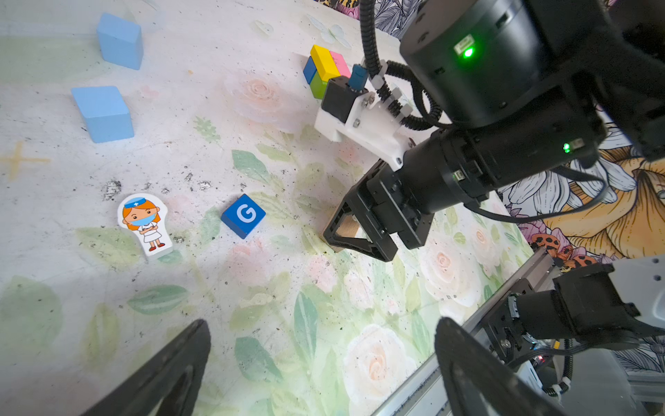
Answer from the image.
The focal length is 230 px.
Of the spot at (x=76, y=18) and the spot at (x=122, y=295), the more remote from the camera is the spot at (x=76, y=18).
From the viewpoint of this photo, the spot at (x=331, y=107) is 0.207m away.
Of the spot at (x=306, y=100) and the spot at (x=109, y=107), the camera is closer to the spot at (x=109, y=107).
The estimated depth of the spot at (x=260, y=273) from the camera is 0.224m.
